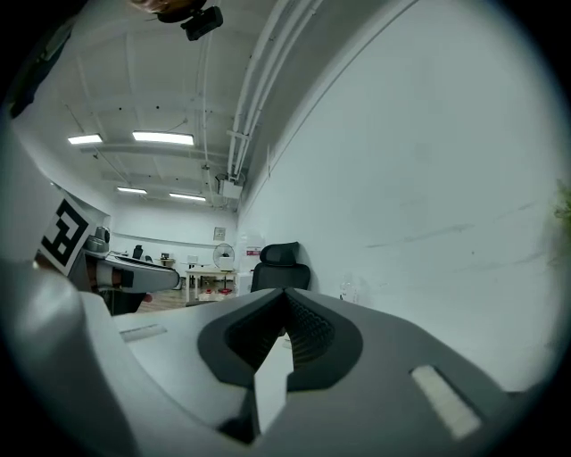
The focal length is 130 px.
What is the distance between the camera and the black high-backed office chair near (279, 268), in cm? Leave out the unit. 87.2
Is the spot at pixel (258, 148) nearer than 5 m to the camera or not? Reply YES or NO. YES
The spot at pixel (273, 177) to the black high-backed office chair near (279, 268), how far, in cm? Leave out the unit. 111.1
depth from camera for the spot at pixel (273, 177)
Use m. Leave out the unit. 1.558
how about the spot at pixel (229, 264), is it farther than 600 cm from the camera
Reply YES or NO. NO
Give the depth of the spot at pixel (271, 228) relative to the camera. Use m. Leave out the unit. 1.425
